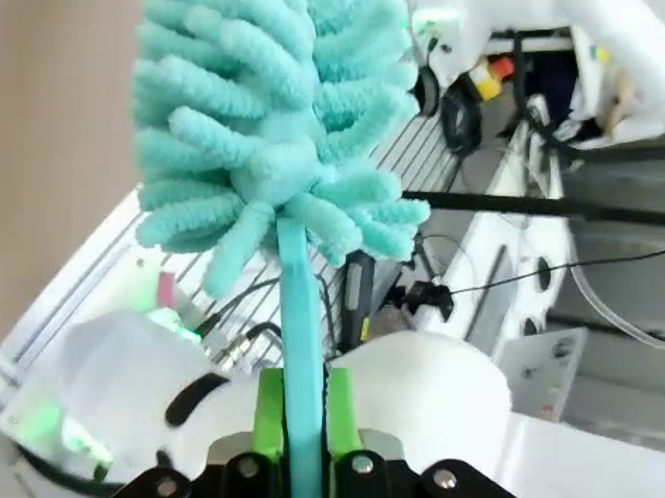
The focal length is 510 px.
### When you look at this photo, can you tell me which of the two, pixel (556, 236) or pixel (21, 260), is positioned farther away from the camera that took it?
pixel (556, 236)

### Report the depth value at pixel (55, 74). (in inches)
12.2

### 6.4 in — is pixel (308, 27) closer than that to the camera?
yes

